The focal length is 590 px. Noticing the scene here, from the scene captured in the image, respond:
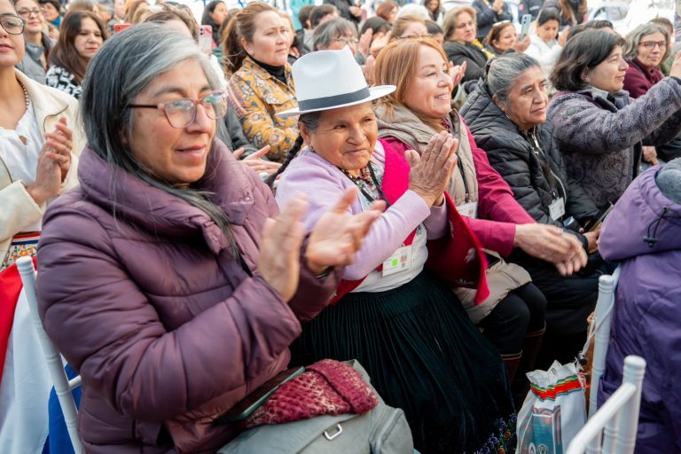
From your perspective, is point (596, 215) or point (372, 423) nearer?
point (372, 423)

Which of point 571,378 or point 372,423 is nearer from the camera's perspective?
point 372,423

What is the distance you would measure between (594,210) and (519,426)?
1.62 meters

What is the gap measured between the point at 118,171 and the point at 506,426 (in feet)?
5.82

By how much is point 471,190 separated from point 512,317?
0.61 metres

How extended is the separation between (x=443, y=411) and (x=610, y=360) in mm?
594

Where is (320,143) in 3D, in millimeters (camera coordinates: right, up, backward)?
(-73, 308, -2160)

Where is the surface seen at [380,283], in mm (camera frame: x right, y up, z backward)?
(149, -208, -2168)

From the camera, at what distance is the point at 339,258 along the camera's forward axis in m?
1.35

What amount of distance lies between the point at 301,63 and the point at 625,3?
7064mm

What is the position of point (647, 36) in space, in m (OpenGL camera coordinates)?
(2.66, 1.65, -5.09)

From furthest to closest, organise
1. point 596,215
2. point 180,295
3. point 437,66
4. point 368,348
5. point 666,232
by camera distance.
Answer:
point 596,215, point 437,66, point 368,348, point 666,232, point 180,295

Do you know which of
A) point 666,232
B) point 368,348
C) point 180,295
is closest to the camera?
point 180,295

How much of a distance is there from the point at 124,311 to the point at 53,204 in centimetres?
33

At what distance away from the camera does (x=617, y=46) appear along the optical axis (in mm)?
3621

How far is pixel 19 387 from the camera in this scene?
2082mm

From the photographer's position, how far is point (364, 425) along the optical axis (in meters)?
1.57

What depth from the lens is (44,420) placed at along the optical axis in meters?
2.11

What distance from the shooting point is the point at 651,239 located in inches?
71.6

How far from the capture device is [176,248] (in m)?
1.44

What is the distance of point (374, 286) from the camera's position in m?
2.16

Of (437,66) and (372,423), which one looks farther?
(437,66)

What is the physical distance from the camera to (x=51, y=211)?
4.52 feet
